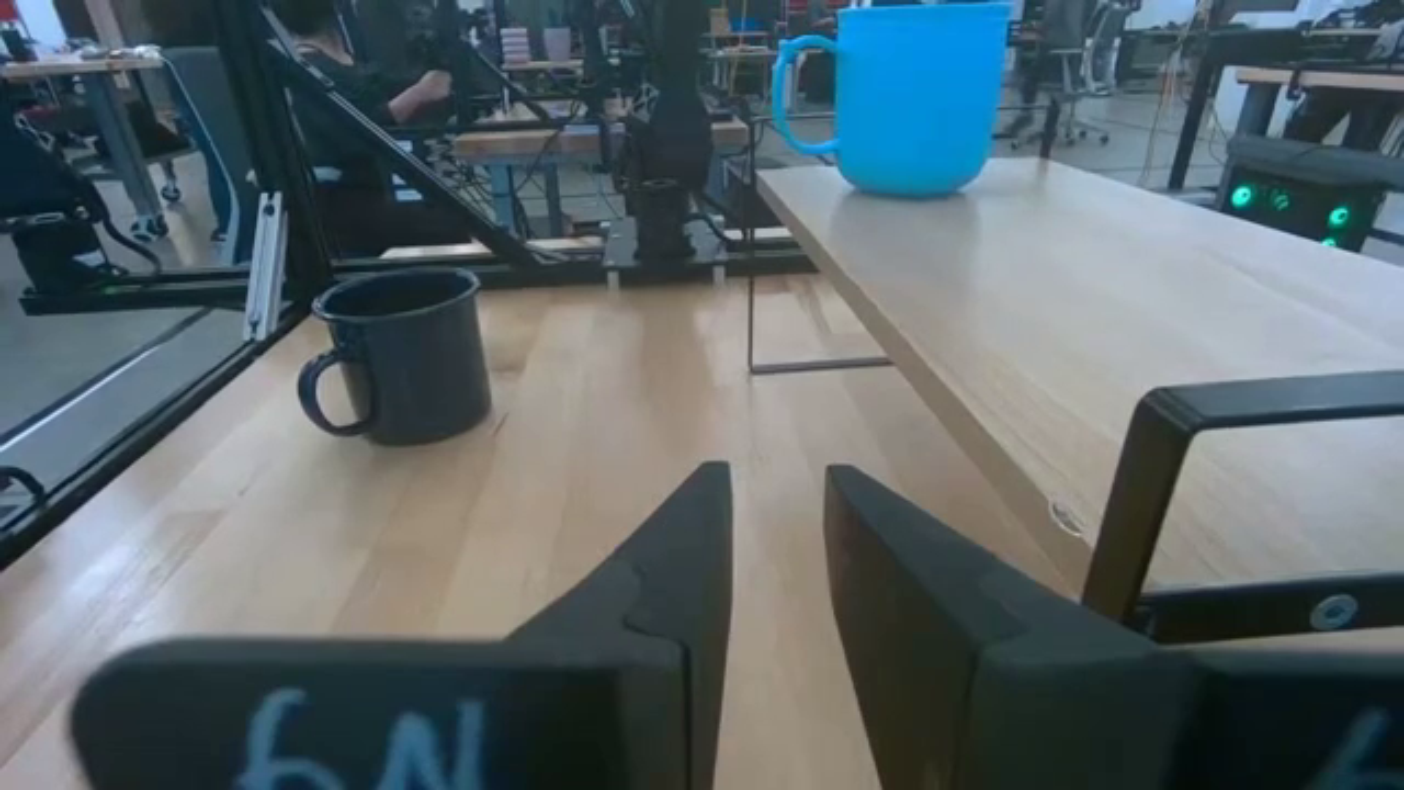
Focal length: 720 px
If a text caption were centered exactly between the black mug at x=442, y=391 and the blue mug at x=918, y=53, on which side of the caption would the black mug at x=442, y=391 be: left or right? left
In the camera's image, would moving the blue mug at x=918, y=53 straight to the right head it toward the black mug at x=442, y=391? no
